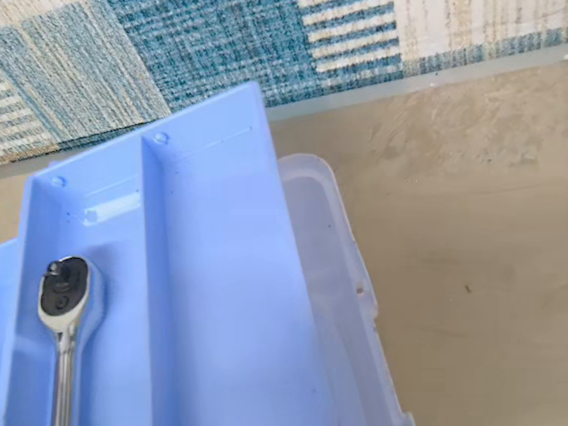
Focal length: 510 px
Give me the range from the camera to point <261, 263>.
That's 210 mm.

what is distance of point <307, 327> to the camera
Roughly 181 mm from the viewpoint.

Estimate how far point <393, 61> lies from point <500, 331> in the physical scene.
237 mm

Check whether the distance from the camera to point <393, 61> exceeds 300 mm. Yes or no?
Yes.

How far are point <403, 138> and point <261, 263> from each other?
They're about 197 mm apart.

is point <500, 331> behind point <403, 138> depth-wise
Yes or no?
No.

